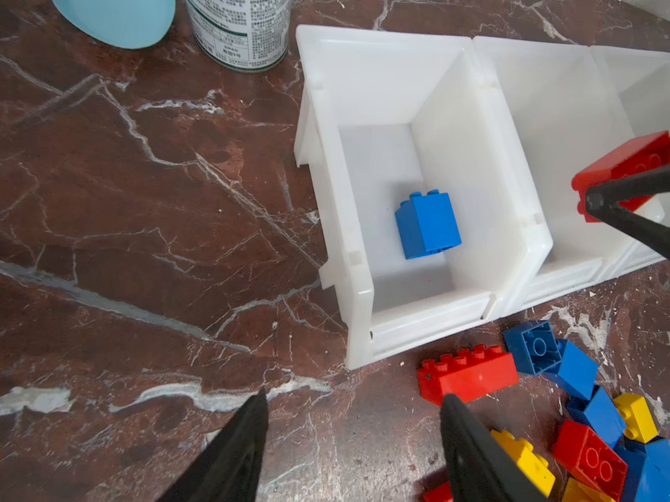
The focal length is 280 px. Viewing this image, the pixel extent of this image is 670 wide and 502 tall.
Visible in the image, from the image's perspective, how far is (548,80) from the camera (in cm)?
23.5

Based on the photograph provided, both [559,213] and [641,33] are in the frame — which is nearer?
[559,213]

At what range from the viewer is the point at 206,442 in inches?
6.91

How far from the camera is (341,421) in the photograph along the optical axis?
194mm

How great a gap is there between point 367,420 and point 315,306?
8.3cm

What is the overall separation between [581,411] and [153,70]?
1.384ft

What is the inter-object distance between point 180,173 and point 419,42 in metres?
0.178

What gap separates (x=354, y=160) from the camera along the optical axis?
233 mm

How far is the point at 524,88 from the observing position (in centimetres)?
23.8

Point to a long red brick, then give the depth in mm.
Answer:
(467, 376), 188 mm

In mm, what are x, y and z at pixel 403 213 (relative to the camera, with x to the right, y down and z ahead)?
(55, -28, 218)

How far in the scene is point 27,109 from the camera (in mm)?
191

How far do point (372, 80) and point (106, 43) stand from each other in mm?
190

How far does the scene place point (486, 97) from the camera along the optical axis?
17.8 cm

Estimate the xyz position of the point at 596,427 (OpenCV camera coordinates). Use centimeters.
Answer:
(21.9, 13.8, 22.2)

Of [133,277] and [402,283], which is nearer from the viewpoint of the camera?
[133,277]

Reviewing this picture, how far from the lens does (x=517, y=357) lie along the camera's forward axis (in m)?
0.223
